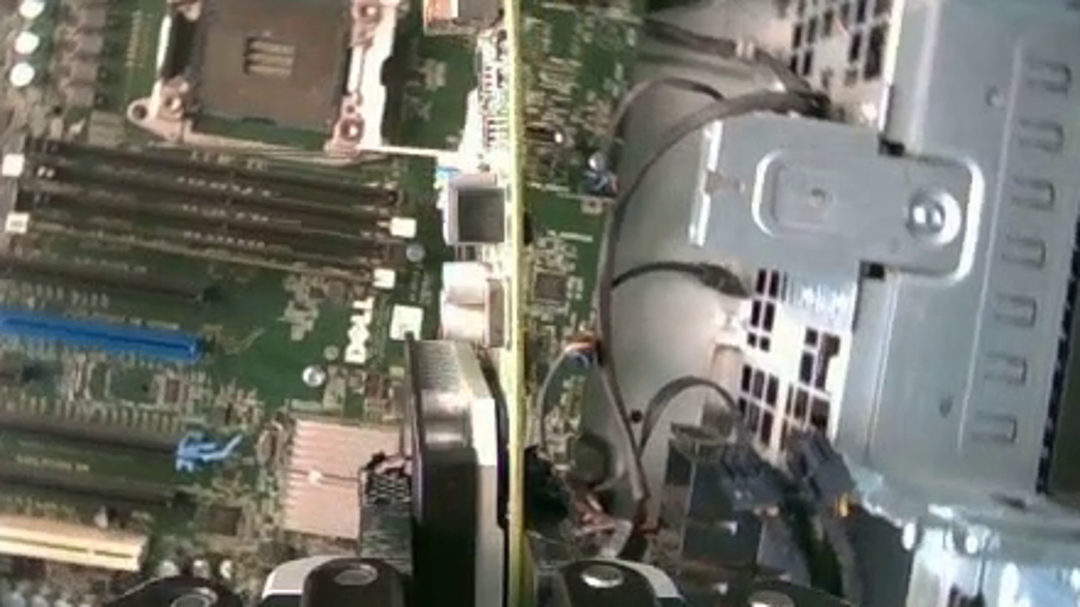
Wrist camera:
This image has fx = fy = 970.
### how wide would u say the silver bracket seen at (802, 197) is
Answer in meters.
0.049

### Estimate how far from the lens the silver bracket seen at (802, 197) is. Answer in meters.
0.304

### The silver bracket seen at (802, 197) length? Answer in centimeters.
8.7

